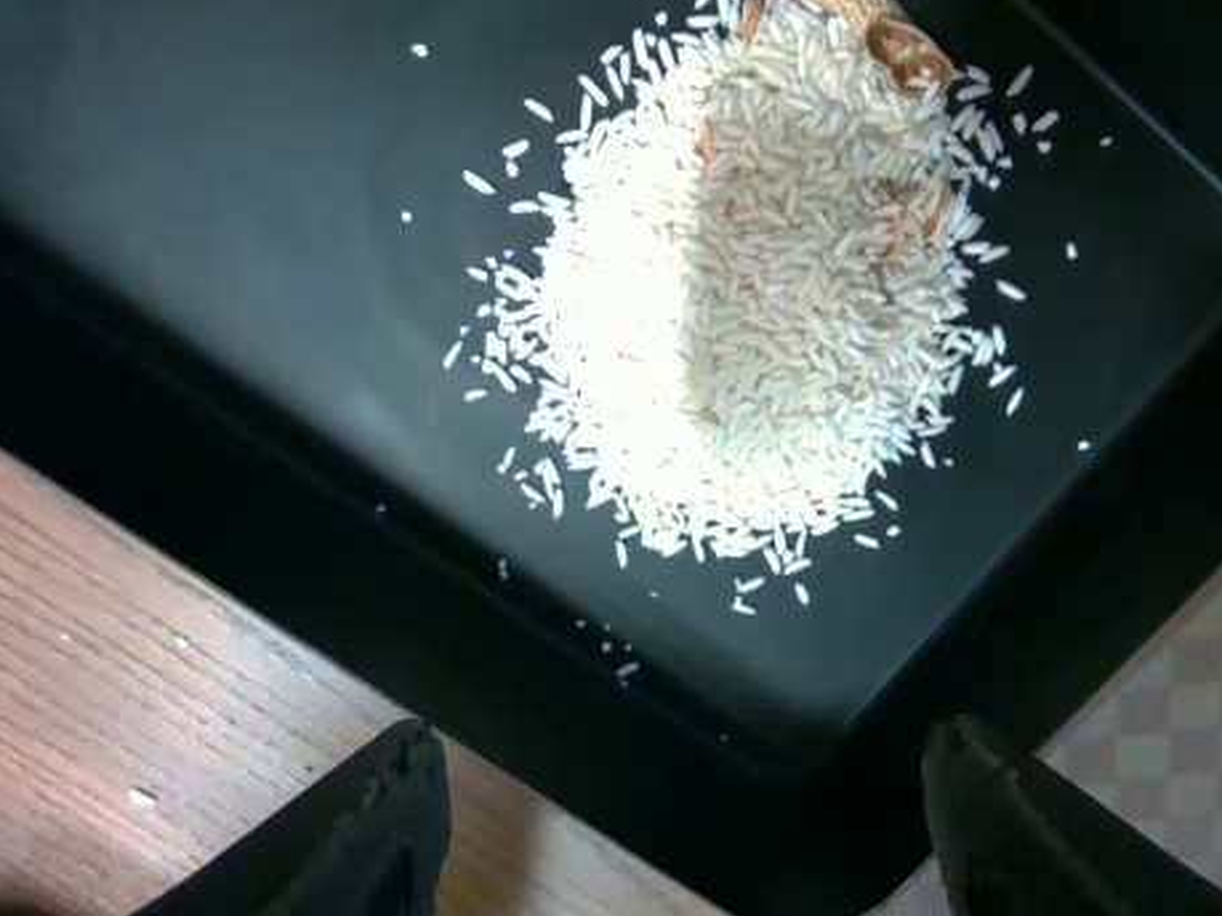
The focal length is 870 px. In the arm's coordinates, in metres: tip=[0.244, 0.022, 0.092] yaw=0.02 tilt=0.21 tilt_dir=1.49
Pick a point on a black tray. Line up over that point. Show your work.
Black tray: at (155, 147)
Going straight down, the gripper lands at: (666, 501)
Offset right in the image ≈ -0.106 m
Offset up in the image ≈ 0.074 m
Image right, in the arm's axes = (cos(yaw), sin(yaw)) = (cos(0.02), sin(0.02)) = (1.000, 0.020)
Image up, in the arm's axes = (-sin(yaw), cos(yaw)) = (-0.020, 1.000)
Move = offset right * image right + offset up * image up = -0.106 * (1.000, 0.020) + 0.074 * (-0.020, 1.000) = (-0.107, 0.072) m
Target = tip + move = (0.244, 0.022) + (-0.107, 0.072) = (0.137, 0.094) m
Distance to move = sqrt((-0.107)^2 + 0.072^2) = 0.129 m
Already lined up (within 0.02 m)? 0.129 >= 0.02, so no
